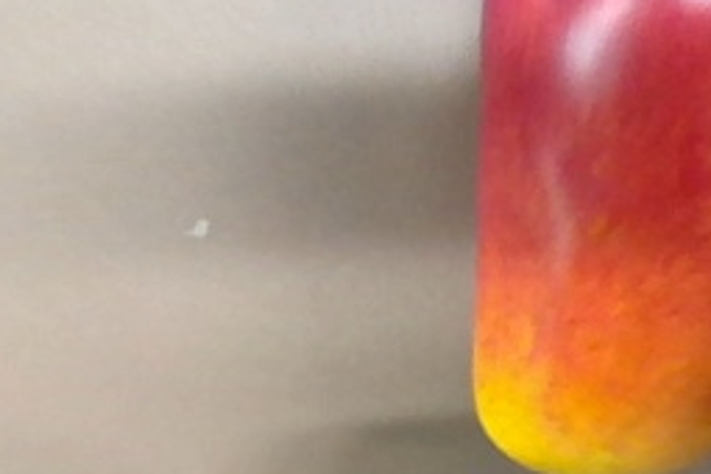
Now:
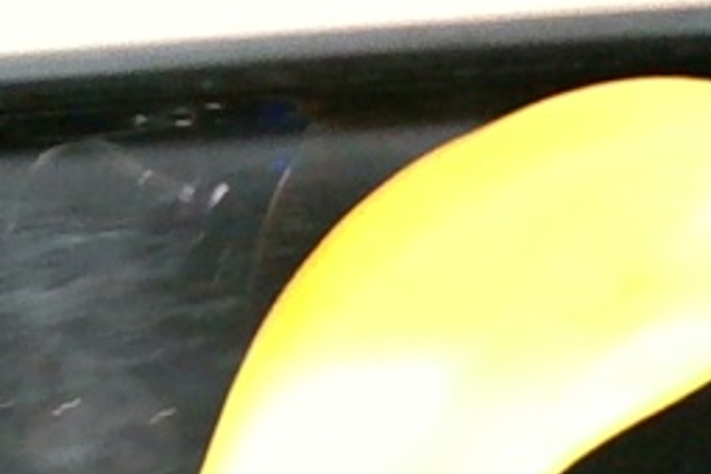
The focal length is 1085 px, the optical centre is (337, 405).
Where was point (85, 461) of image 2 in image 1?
out of view
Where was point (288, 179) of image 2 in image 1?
out of view
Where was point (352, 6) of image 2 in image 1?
out of view
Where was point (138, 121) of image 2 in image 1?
out of view
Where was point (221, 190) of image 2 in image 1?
out of view
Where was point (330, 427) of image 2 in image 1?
out of view
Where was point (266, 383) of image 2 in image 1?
out of view
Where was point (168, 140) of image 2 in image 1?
out of view
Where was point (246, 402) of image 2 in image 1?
out of view
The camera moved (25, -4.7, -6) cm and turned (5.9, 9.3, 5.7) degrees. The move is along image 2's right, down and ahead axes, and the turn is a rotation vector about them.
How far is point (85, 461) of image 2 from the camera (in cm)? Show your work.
Match in image 1: out of view, so can't triangulate
Estimated depth ≈ 26.8 cm
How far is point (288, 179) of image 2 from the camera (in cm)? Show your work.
Match in image 1: out of view, so can't triangulate
Estimated depth ≈ 24.9 cm
